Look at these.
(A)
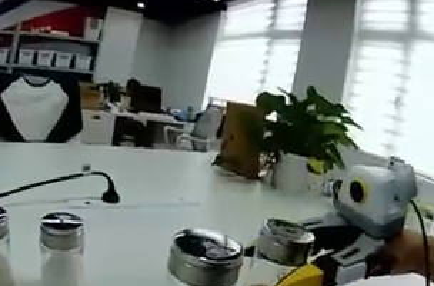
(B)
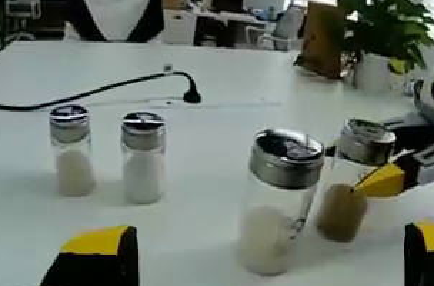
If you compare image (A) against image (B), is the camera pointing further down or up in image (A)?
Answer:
up
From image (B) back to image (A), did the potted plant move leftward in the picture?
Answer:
yes
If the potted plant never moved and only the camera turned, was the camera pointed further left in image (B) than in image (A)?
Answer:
yes
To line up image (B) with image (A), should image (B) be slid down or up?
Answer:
down
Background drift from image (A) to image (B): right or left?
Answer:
right
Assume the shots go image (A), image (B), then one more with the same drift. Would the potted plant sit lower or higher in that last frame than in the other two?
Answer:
higher
